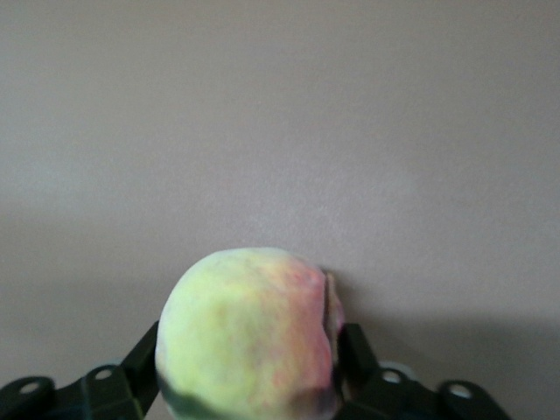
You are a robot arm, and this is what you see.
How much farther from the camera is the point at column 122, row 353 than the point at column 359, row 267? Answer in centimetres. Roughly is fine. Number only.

3

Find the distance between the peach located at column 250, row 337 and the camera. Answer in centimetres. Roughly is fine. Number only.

11

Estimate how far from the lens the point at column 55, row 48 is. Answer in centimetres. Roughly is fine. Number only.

26

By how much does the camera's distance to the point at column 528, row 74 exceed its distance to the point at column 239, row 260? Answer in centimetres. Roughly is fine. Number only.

3

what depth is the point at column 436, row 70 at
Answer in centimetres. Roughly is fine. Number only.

18

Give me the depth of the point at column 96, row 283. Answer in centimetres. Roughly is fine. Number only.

21

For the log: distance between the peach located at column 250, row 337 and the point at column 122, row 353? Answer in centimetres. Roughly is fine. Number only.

13

